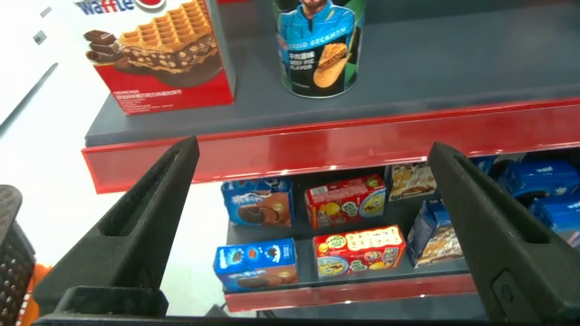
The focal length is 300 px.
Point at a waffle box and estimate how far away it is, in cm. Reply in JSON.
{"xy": [361, 250], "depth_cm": 48.2}
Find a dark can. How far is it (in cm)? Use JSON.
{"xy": [319, 23], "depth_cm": 19.9}
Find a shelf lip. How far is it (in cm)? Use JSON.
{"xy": [449, 284], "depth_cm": 52.6}
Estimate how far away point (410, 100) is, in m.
0.23
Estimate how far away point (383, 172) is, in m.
0.57
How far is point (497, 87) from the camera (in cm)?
23.5
